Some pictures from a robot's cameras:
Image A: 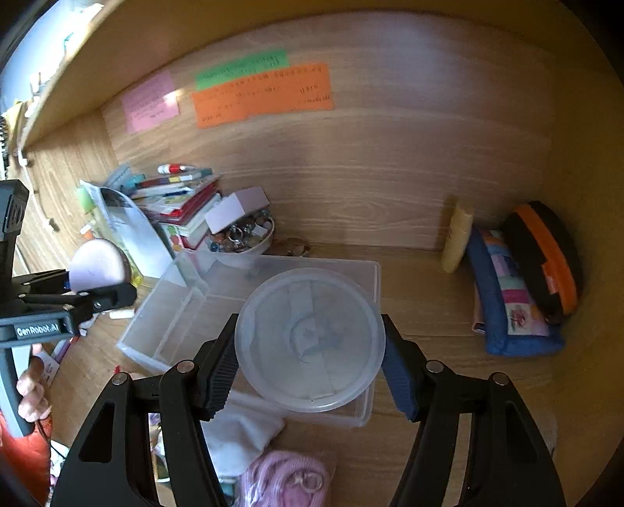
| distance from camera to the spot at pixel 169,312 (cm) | 27.0 |
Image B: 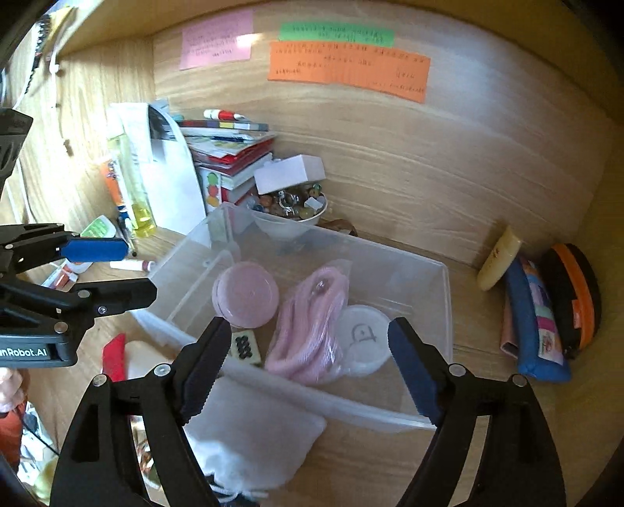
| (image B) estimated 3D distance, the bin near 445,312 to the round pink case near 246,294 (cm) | 17.2 |
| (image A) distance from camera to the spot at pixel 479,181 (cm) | 25.5 |
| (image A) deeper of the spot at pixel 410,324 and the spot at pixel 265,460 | spot at pixel 410,324 |
